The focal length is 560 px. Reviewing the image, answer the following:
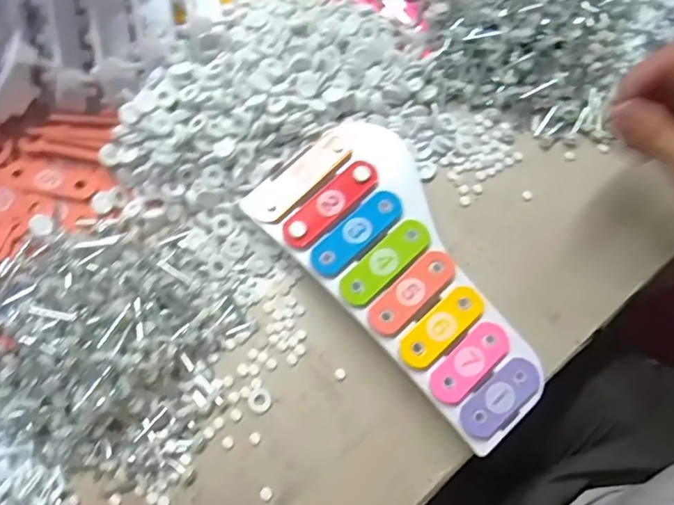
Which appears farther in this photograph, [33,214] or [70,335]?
[33,214]

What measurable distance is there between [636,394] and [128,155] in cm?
42.9

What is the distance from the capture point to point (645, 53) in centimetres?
46.1

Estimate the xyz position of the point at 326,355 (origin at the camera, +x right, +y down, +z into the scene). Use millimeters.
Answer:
(-8, 72, 388)

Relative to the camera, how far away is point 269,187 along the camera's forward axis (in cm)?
39.3

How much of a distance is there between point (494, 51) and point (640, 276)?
197mm

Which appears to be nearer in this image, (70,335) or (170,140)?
(70,335)

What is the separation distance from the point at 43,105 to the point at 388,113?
0.877ft

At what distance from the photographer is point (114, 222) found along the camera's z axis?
38.9 cm

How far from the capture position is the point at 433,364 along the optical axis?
1.161 ft

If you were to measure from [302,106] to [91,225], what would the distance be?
0.17 meters

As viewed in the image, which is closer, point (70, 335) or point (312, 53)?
point (70, 335)

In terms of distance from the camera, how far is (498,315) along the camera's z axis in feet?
1.20

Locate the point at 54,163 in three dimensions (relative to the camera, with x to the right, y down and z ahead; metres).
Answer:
(-0.209, -0.066, 0.401)

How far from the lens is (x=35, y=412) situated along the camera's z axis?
349mm

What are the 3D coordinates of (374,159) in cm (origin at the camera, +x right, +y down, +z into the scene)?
(2.6, -6.5, 39.5)

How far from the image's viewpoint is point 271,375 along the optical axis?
38.2 cm

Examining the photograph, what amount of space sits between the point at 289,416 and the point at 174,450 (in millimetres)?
79

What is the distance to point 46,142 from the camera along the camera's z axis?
15.57 inches

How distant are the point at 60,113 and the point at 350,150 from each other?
21.5cm

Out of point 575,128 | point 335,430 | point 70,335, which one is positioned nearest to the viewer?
point 70,335

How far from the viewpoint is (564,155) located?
0.45m

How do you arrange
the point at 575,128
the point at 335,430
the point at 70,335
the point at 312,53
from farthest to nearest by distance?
the point at 575,128 → the point at 312,53 → the point at 335,430 → the point at 70,335
